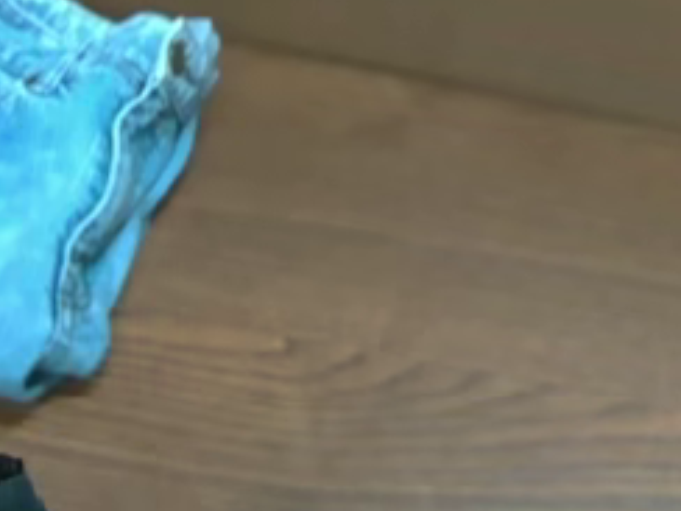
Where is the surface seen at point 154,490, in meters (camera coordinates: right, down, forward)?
(-0.076, 0.098, 0.403)

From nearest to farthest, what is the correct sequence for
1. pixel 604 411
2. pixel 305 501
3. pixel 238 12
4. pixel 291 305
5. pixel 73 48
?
1. pixel 305 501
2. pixel 604 411
3. pixel 291 305
4. pixel 73 48
5. pixel 238 12

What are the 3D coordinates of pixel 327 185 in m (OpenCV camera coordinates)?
(-0.006, -0.043, 0.554)

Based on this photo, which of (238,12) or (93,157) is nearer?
(93,157)

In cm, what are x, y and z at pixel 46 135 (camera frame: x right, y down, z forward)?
(-14.5, -6.1, 47.6)

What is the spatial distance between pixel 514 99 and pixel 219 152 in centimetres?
21.6

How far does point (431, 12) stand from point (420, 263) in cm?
19.2

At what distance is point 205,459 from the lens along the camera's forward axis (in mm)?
414

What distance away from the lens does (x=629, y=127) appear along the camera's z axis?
625 millimetres

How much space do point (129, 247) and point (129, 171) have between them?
39 mm

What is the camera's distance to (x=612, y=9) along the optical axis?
566 millimetres

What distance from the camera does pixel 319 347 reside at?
463 millimetres

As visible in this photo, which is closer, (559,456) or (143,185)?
(559,456)

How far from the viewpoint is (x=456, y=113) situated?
2.033 feet

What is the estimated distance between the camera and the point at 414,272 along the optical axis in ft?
1.658

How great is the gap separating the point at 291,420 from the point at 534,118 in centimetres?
30.3

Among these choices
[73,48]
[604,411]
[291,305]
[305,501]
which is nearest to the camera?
[305,501]

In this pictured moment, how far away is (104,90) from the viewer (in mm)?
472

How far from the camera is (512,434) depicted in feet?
1.416

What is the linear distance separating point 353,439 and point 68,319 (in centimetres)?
13.5

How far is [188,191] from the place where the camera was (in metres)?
0.541

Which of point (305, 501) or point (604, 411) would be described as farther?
point (604, 411)

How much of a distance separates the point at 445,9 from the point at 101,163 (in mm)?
263
